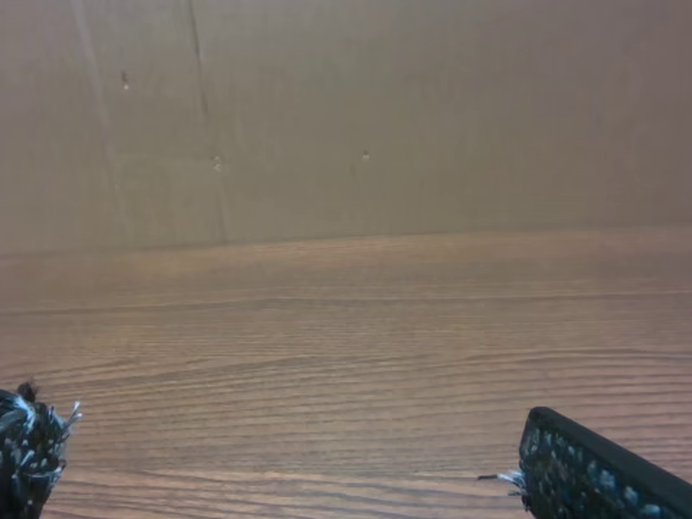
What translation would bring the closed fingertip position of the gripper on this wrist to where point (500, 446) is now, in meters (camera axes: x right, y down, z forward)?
(0.111, 0.088, 0.224)

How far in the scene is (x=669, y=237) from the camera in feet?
1.916

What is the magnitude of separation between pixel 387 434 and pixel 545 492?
0.249m

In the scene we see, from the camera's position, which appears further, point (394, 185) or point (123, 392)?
point (394, 185)

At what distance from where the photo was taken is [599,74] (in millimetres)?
547

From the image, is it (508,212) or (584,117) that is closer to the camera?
(584,117)

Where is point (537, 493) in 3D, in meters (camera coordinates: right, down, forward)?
(0.037, 0.046, 0.095)

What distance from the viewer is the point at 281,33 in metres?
0.524

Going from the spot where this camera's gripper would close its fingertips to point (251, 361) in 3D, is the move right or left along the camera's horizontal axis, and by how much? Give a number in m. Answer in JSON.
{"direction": "left", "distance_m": 0.073}

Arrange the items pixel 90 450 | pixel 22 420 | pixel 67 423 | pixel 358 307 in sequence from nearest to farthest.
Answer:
pixel 22 420 → pixel 90 450 → pixel 67 423 → pixel 358 307

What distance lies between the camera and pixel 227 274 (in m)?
0.553

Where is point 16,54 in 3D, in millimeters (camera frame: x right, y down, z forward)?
(-402, -252, 526)

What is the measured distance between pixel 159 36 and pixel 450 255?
16.83 inches

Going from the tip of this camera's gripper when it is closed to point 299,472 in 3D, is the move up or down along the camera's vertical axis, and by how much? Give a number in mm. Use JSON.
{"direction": "down", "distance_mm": 104}

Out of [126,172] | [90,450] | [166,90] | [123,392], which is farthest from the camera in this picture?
[126,172]

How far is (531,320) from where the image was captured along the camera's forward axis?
1.452ft

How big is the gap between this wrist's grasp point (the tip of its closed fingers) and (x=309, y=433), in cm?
25.3

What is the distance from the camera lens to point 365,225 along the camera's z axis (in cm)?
62.2

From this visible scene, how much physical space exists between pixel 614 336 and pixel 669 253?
0.193 meters

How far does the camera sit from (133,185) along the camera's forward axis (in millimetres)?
596

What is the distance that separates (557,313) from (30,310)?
55.5 centimetres

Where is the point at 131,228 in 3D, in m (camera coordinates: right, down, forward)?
(-0.298, -0.043, 0.621)

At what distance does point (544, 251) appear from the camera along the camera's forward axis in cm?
56.6

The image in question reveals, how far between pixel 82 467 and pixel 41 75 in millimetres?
480

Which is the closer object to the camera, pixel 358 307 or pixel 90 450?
pixel 90 450

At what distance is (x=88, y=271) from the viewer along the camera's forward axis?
0.582 m

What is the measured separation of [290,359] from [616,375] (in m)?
0.253
